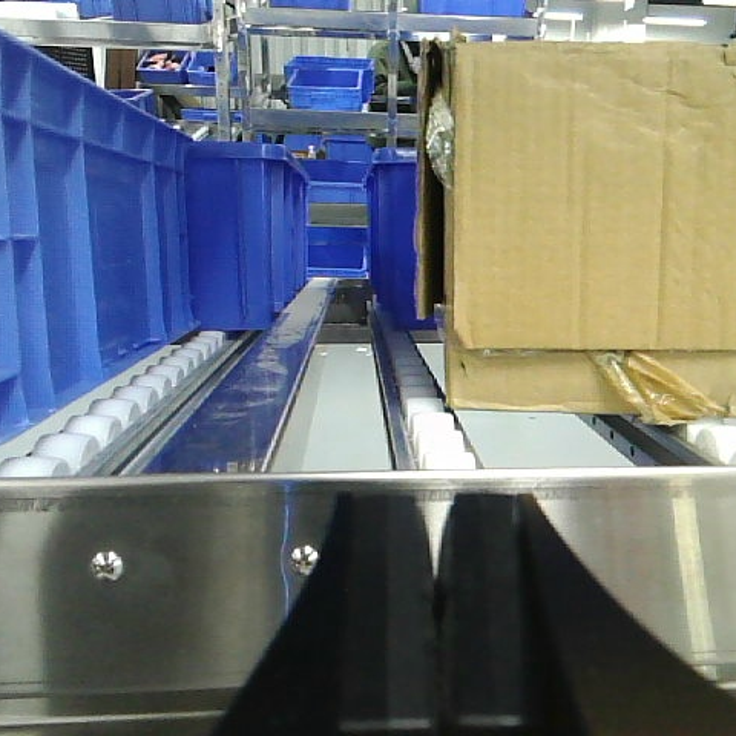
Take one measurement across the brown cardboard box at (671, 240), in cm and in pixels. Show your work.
Actual size: about 19.0 cm
Endpoints: (671, 45), (671, 419)
Size in the image = 419 - 45 = 374 px
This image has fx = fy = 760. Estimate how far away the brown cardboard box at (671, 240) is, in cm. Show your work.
Depth = focal length * actual size / size in the image = 760 * 19.0 / 374 = 38.6 cm
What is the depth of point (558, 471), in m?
0.242
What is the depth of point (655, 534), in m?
0.242
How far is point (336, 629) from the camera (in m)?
0.079
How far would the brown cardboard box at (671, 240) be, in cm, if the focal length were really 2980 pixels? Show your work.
Depth = focal length * actual size / size in the image = 2980 * 19.0 / 374 = 151.4 cm
